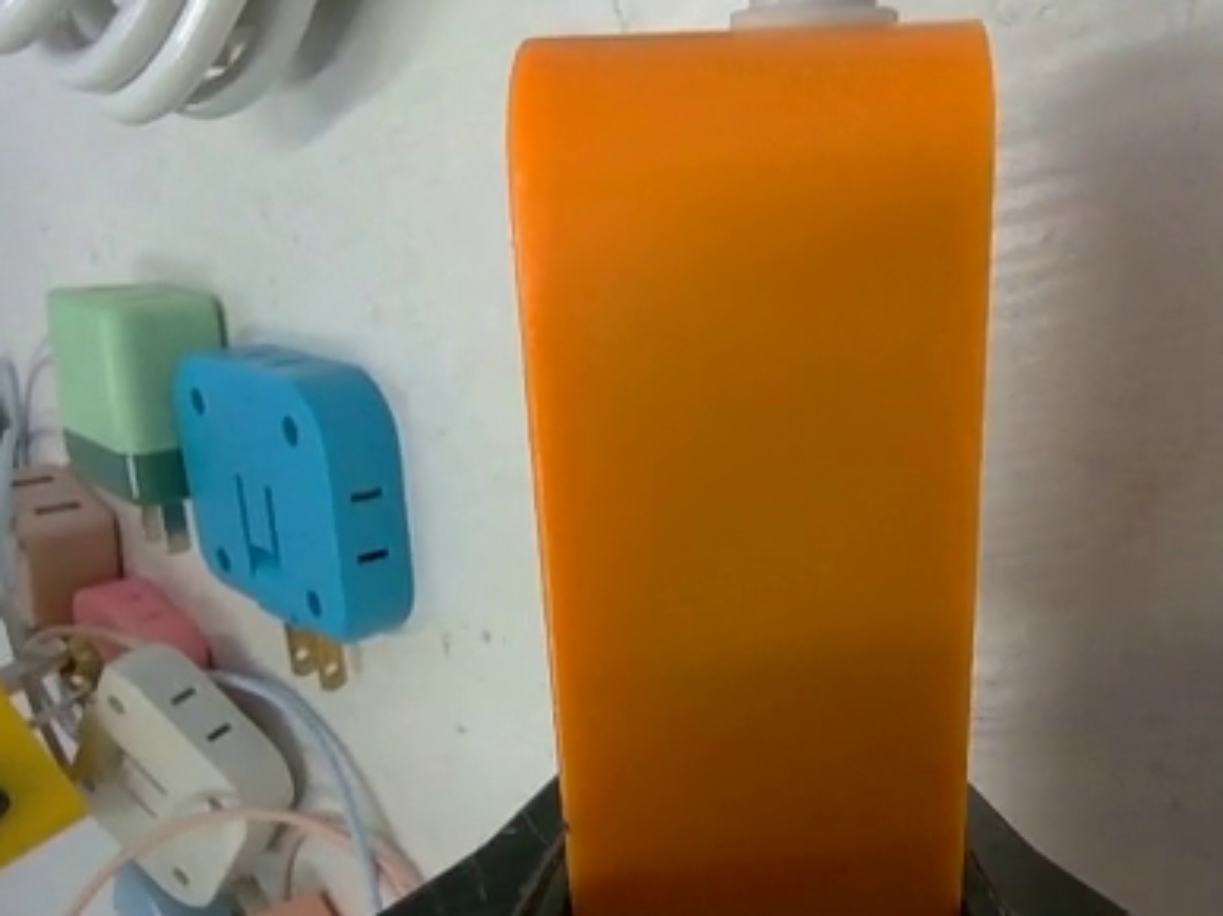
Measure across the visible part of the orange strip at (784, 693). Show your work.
True size ≈ 3.1 cm
Opposite edges: (554, 693), (968, 693)
Size in pixels = 968 - 554 = 414 px
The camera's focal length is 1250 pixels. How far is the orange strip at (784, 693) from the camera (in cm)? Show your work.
Depth = focal length · true size / size in pixels = 1250 · 3.1 / 414 = 9.4 cm
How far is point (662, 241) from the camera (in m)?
0.082
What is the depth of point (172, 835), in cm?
31.6
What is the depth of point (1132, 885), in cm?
15.6
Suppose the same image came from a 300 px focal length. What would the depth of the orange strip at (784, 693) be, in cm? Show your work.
Depth = focal length · true size / size in pixels = 300 · 3.1 / 414 = 2.2 cm
